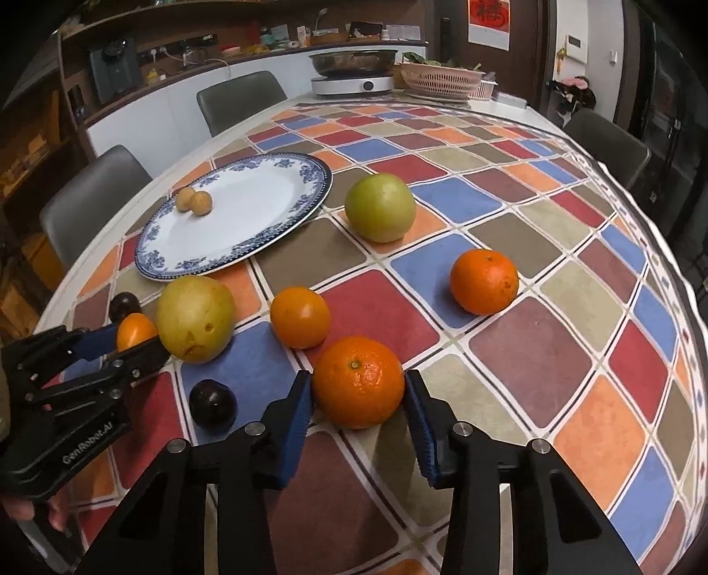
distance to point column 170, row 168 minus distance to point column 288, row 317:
0.258 metres
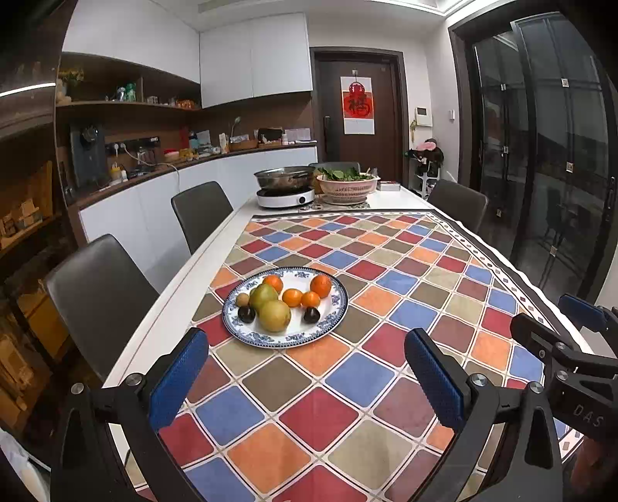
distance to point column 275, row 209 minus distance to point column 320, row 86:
-1.032 metres
